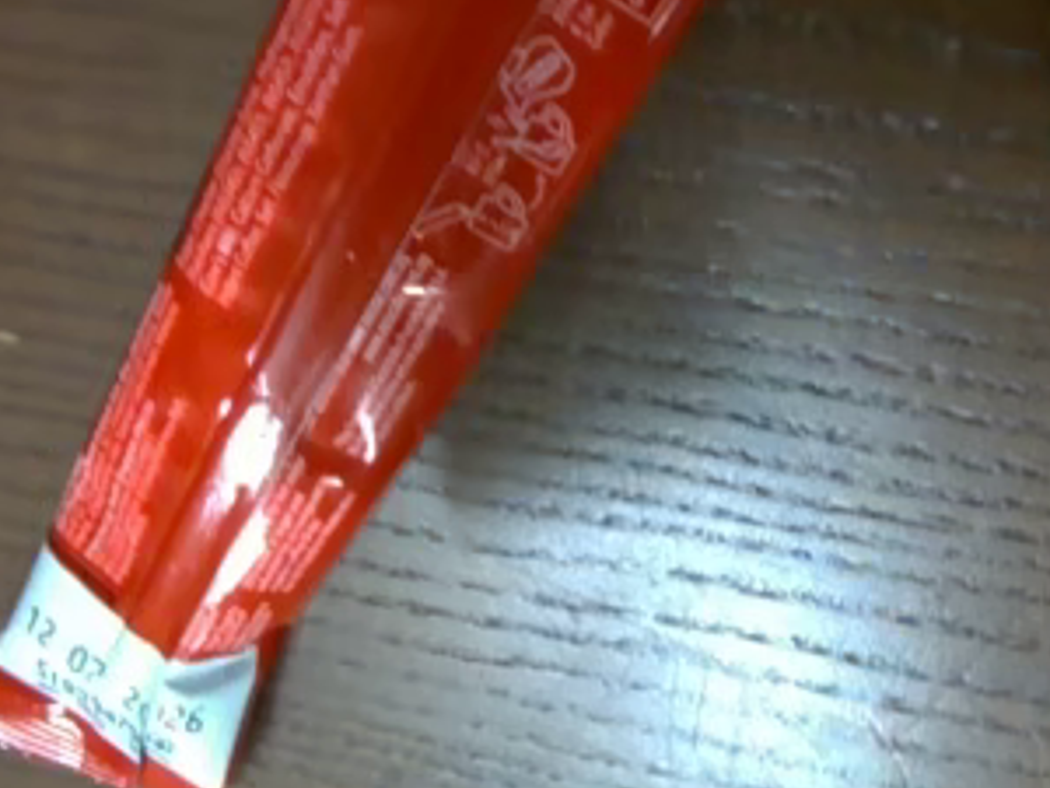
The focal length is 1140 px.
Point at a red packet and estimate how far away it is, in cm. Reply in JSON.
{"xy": [488, 1], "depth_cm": 9.2}
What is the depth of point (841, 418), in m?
0.112
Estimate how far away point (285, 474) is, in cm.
11.5
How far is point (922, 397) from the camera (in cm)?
11.0
